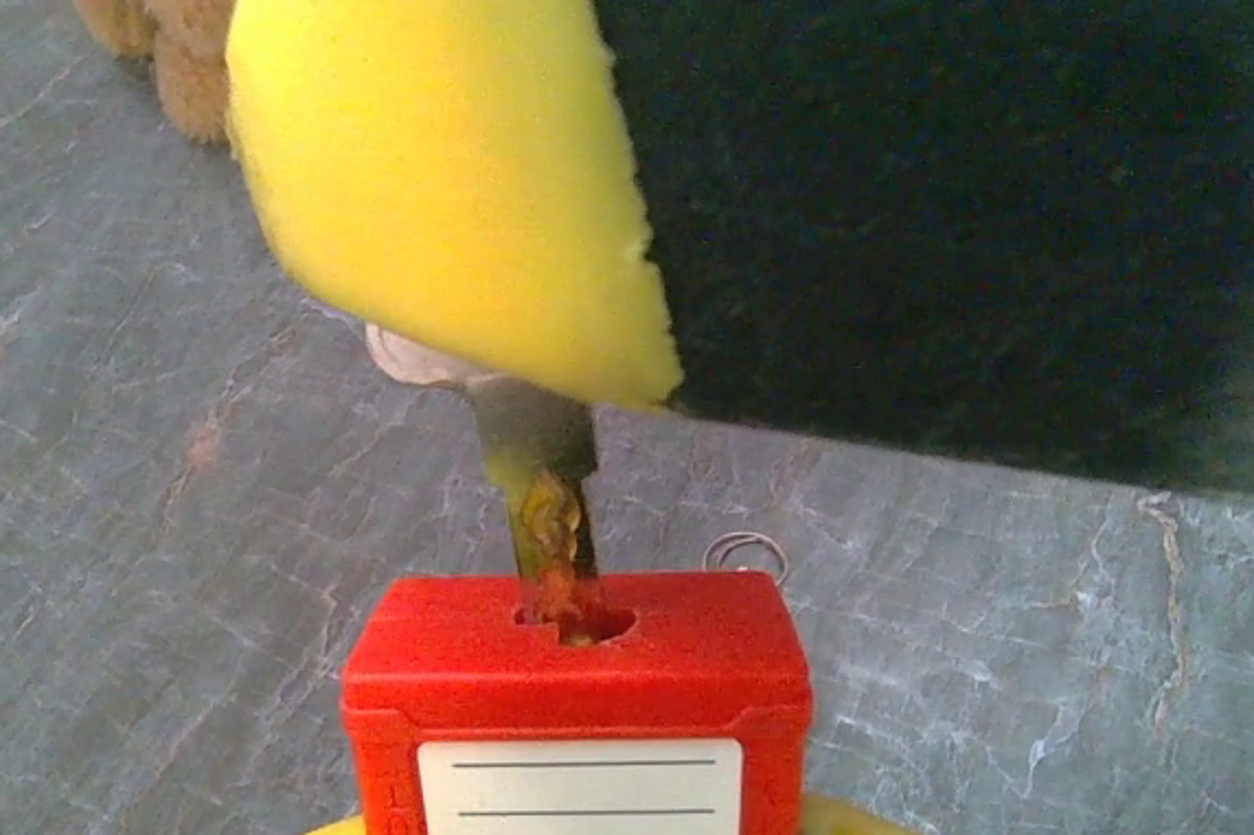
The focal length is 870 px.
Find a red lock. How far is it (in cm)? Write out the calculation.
Position in the image: (582, 809)
Edge pixels: (365, 811), (799, 811)
Apparent size = 799 - 365 = 434 px
True size: about 3.6 cm
Depth = focal length * true size / apparent size = 870 * 3.6 / 434 = 7.2 cm
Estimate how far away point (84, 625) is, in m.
0.248
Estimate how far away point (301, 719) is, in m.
0.228
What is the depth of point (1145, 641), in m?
0.213
